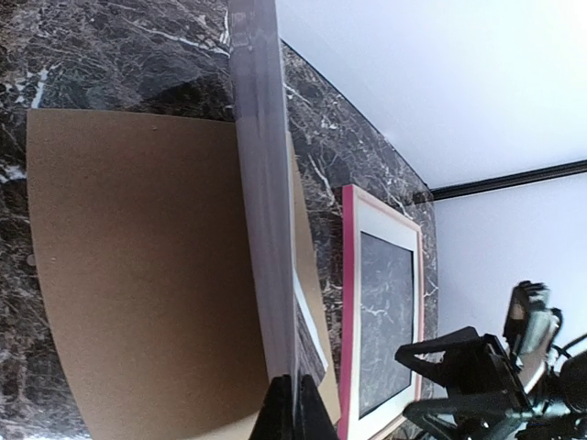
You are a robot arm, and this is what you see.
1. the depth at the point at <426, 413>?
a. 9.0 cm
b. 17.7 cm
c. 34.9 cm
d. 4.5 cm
b.
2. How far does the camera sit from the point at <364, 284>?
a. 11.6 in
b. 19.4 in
b.
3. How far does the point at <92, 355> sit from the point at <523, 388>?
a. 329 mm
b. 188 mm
a.
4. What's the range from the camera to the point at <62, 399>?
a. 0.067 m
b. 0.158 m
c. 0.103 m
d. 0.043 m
b.
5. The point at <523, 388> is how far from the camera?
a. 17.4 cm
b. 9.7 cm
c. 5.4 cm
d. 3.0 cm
a.
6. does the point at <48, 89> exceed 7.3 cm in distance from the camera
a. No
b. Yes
b.
